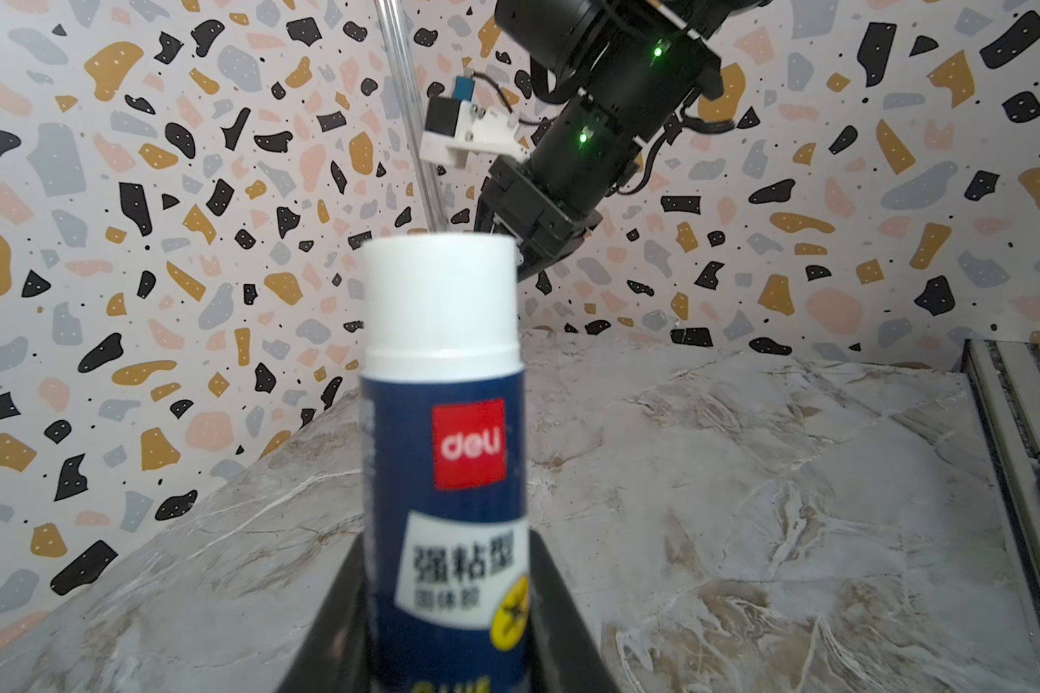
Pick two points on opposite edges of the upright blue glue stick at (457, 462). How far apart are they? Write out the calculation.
Real span ≈ 2.3 cm
Edges: (364, 464), (524, 462)
Apparent span = sqrt((524 - 364)^2 + (464 - 462)^2) = 160 px
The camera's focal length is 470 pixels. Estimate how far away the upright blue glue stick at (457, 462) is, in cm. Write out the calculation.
Depth = focal length * real span / apparent span = 470 * 2.3 / 160 = 6.8 cm
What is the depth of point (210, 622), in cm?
42.7
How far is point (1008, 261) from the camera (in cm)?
49.8
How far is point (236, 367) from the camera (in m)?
0.651
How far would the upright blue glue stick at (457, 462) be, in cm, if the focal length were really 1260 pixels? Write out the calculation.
Depth = focal length * real span / apparent span = 1260 * 2.3 / 160 = 18.1 cm
